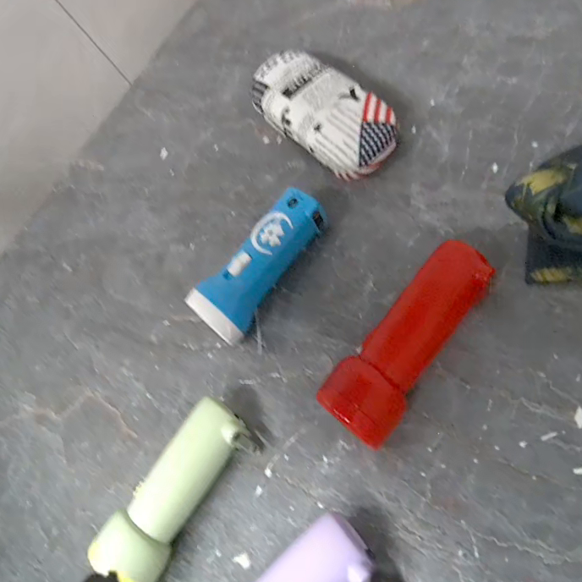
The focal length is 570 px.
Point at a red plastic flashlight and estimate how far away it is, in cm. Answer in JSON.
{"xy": [360, 394], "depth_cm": 30.9}
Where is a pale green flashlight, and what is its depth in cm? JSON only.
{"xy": [129, 550], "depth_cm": 34.5}
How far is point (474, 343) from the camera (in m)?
0.326
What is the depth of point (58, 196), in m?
0.655
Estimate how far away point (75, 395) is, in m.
0.492
